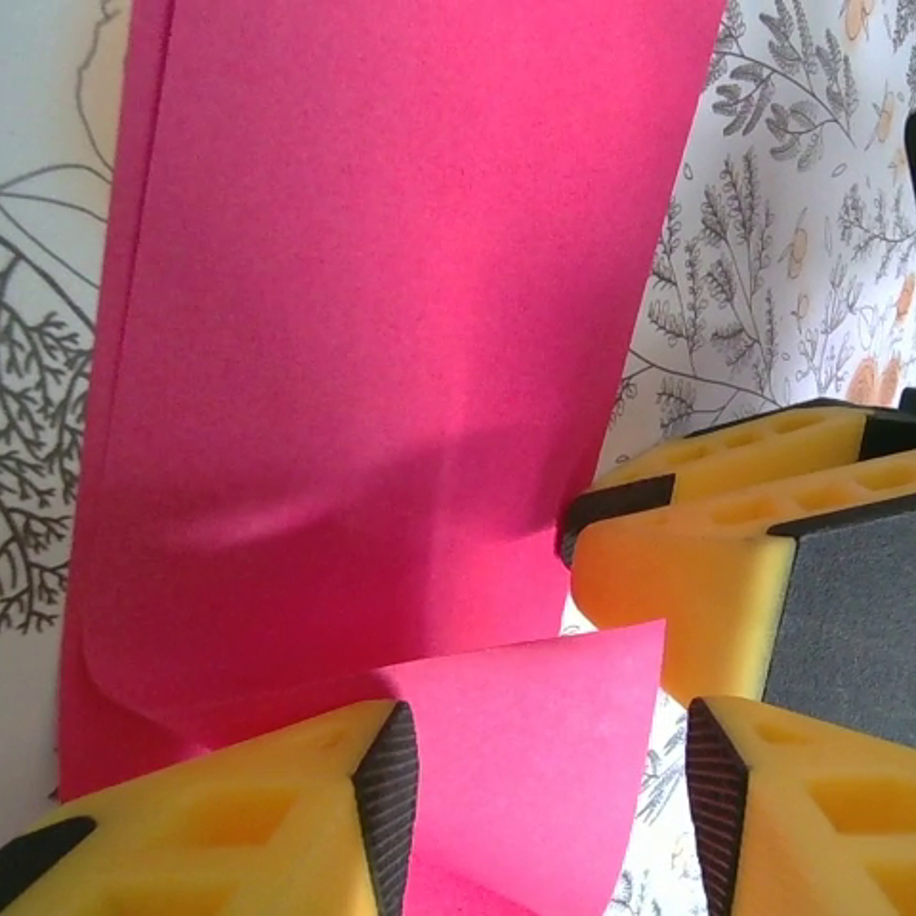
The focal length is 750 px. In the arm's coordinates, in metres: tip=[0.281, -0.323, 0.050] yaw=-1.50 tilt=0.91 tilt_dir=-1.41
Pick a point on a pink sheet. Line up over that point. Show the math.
Pink sheet: at (388, 208)
Going straight down, the gripper lands at: (445, 674)
Gap right in the image: about 0.009 m (as if seen from straight overhead; perspective puts the point's pixel left of the landing spot)
Gap up in the image: about 0.061 m
Image right, in the arm's axes = (cos(yaw), sin(yaw)) = (cos(-1.50), sin(-1.50)) = (0.071, -0.997)
Image up, in the arm's axes = (-sin(yaw), cos(yaw)) = (0.997, 0.071)
Move = gap right * image right + gap up * image up = 0.009 * (0.071, -0.997) + 0.061 * (0.997, 0.071) = (0.061, -0.005) m
New position = tip + move = (0.281, -0.323) + (0.061, -0.005) = (0.342, -0.328) m
Distance to move = sqrt(0.061^2 + (-0.005)^2) = 0.061 m
Lined up before moving (within 0.02 m)? 0.061 >= 0.02, so no
